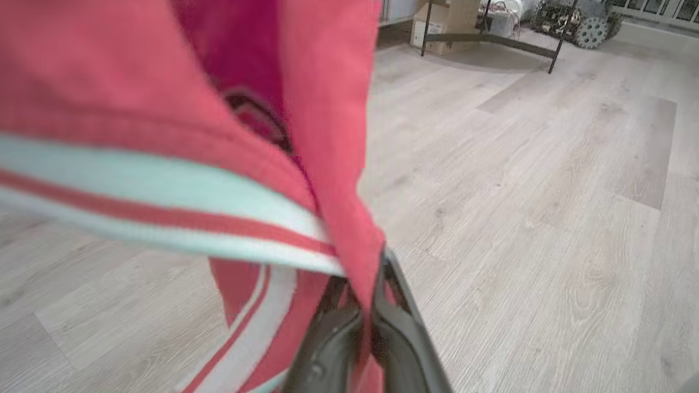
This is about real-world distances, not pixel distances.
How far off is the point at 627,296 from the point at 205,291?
0.904 m

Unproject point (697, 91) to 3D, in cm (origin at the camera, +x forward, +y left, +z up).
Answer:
(205.4, -199.6, 60.4)

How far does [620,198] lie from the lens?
44.10 inches

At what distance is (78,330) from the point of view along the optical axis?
2.278ft

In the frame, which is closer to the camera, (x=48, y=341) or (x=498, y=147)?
(x=48, y=341)

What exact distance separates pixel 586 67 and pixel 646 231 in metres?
1.713

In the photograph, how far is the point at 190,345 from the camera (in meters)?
0.674

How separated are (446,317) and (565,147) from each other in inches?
38.82

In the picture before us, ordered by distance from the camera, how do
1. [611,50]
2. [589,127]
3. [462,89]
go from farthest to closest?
[611,50]
[462,89]
[589,127]

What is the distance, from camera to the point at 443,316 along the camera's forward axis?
2.426 ft

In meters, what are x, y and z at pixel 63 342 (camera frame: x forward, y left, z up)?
(0.673, 0.503, -0.257)

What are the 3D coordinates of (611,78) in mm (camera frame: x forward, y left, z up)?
(2133, -1531, 687)

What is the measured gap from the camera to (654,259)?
2.955 ft

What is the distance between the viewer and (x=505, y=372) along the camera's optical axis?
2.138 ft

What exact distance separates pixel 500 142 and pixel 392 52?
45.23 inches

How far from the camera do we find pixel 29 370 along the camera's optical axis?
629 millimetres

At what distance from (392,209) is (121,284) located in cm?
64.4

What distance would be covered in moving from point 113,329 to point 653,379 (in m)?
0.979

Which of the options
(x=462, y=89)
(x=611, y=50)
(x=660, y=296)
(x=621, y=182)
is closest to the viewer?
(x=660, y=296)

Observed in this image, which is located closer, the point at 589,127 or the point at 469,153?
the point at 469,153

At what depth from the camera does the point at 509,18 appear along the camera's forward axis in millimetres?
2755

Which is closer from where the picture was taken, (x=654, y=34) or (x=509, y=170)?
(x=509, y=170)

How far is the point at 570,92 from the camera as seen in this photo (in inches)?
74.18
